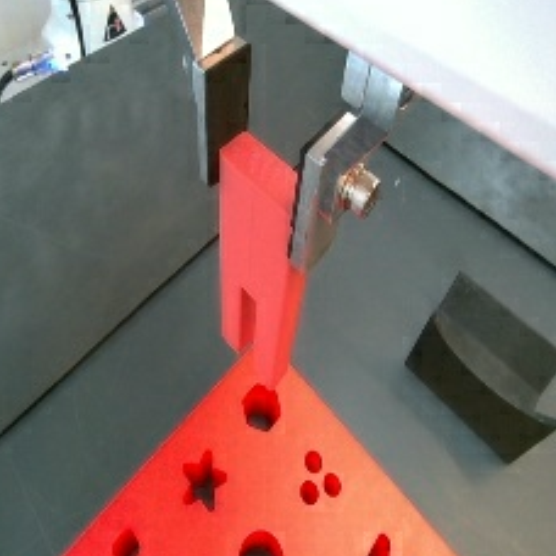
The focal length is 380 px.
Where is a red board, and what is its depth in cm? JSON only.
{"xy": [301, 488], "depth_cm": 31.7}
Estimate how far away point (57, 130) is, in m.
0.392
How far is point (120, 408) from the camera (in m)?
0.394
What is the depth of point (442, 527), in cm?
34.4
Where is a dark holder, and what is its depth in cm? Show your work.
Location: (491, 388)
Opposite edges: (451, 409), (527, 330)
Size in pixels = √((527 − 451)² + (409 − 330)²) = 110 px
Physical size ≈ 11.0 cm
Distance from the camera = focal length × physical size ÷ size in pixels = 380 × 11.0 ÷ 110 = 38.0 cm
